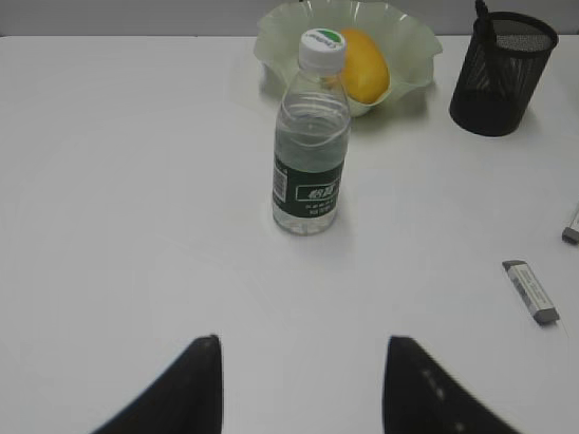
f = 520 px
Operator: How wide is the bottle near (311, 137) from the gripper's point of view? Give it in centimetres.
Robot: 5.4cm.
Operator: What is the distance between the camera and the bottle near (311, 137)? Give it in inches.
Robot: 15.1in.
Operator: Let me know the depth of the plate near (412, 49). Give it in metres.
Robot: 0.609m.
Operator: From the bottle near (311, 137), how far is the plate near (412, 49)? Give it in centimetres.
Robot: 29.6cm.
